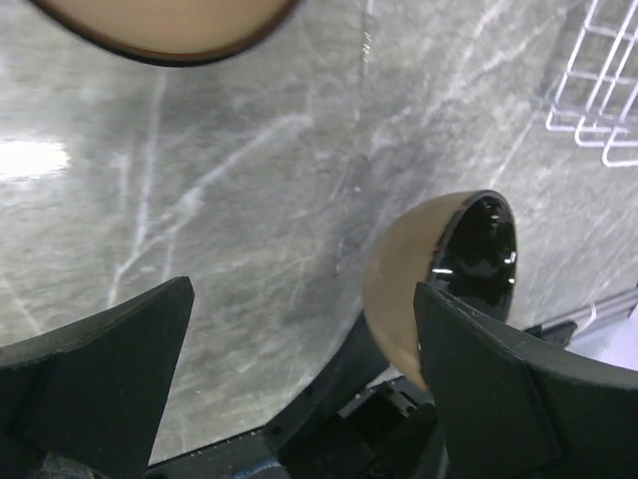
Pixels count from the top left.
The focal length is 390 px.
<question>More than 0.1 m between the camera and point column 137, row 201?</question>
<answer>yes</answer>
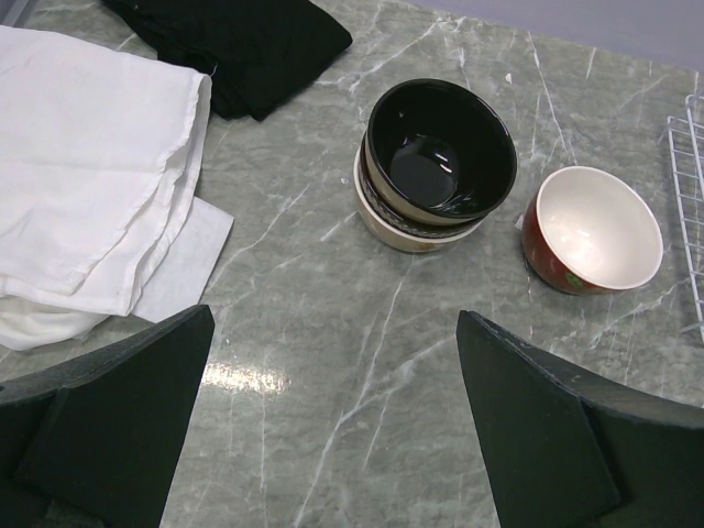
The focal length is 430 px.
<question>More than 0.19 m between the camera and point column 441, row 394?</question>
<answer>yes</answer>
